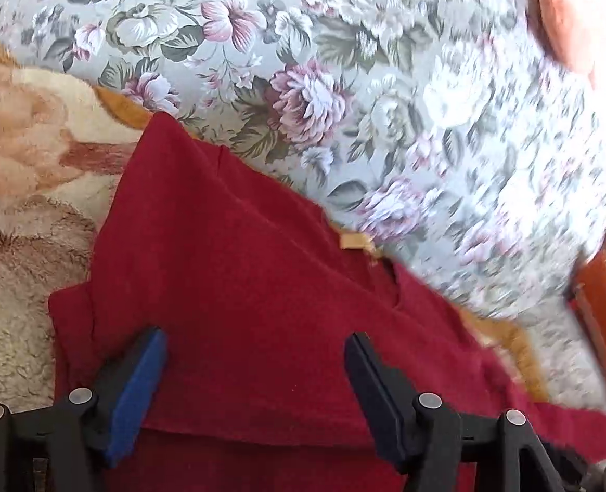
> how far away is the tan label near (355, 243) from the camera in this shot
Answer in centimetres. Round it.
around 31 centimetres
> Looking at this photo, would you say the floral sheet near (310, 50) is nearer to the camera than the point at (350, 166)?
yes
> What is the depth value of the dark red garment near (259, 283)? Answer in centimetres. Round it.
around 14 centimetres
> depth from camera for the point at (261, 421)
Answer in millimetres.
around 105 millimetres
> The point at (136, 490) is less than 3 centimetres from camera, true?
no
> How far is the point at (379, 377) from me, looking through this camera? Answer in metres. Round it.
around 0.09 metres
